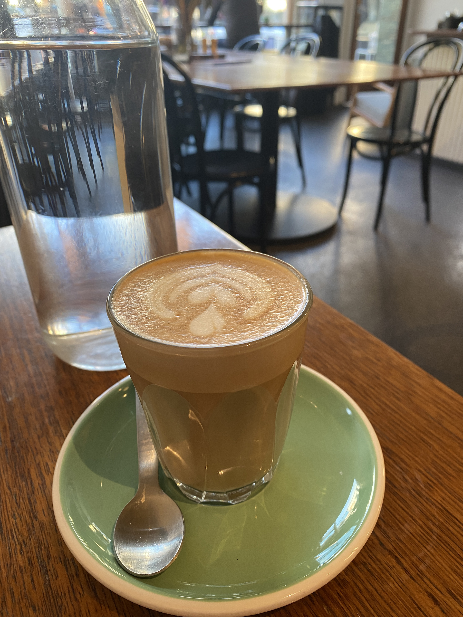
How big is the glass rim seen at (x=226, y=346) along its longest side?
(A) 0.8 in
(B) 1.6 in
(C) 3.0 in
(C) 3.0 in
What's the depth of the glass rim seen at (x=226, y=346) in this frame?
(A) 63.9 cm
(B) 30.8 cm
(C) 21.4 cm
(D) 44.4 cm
(C) 21.4 cm
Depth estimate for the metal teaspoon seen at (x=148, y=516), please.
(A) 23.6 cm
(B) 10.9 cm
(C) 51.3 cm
(A) 23.6 cm
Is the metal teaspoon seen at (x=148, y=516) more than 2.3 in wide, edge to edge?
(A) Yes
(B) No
(B) No
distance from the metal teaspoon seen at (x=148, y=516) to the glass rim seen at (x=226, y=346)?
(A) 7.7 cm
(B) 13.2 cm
(A) 7.7 cm
